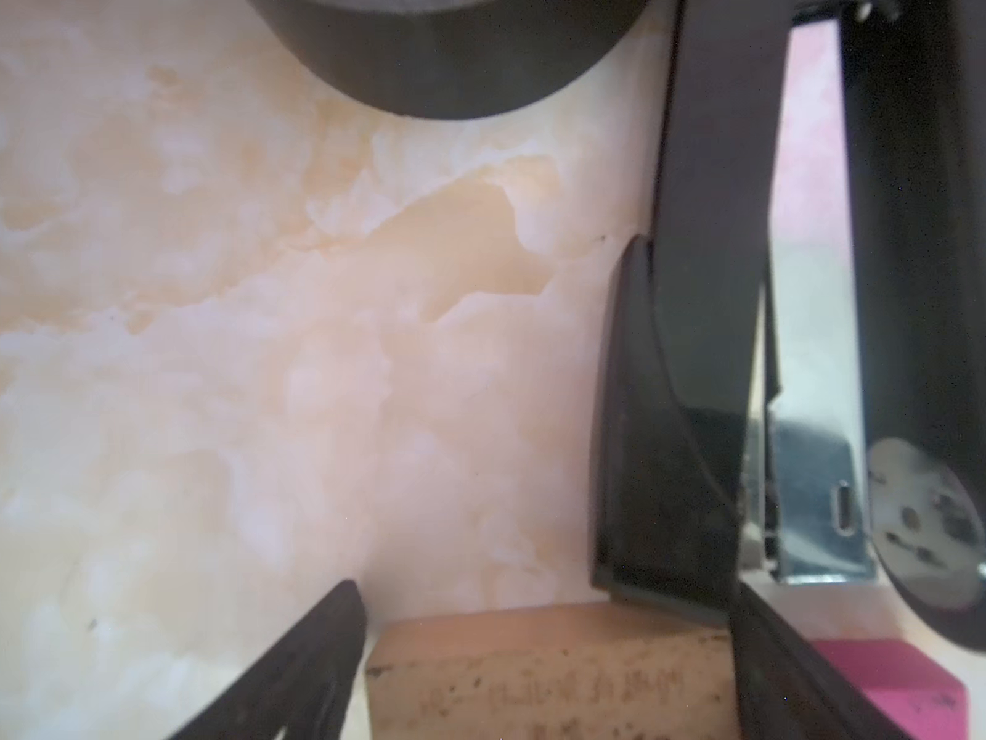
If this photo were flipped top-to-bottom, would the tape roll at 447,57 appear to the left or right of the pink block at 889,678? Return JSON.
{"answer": "left"}
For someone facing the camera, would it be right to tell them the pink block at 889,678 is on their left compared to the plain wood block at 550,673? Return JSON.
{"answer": "yes"}
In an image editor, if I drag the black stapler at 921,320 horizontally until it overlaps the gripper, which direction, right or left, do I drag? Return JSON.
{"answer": "left"}
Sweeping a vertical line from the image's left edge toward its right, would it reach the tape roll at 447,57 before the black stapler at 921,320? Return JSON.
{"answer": "yes"}
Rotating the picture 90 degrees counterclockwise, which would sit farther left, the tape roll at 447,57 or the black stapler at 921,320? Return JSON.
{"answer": "the tape roll"}
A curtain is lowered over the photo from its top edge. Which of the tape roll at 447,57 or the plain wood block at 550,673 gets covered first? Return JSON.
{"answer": "the tape roll"}
